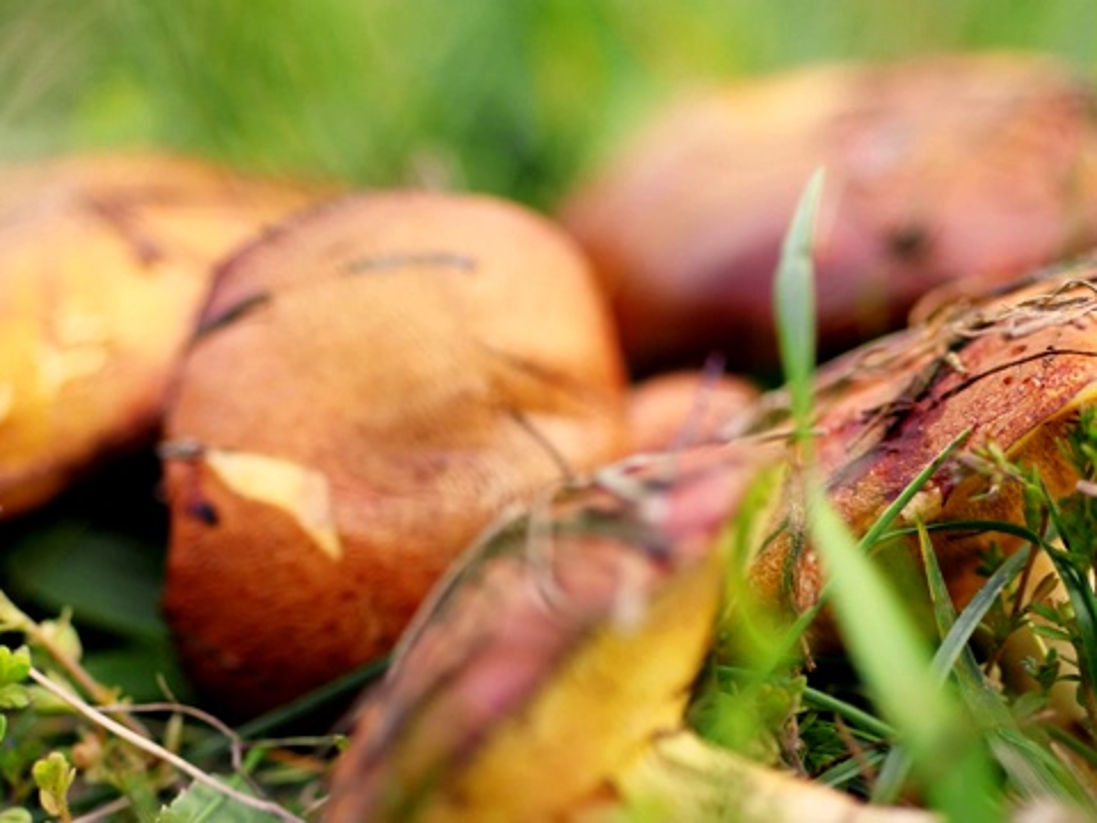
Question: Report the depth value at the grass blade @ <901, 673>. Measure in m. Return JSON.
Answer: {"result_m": 0.171}

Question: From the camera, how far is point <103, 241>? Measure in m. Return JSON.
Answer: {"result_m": 0.298}

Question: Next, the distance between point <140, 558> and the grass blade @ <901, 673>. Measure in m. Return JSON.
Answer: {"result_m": 0.146}

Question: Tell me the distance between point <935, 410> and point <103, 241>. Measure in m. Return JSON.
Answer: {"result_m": 0.133}

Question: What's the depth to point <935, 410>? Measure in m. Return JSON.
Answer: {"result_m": 0.218}

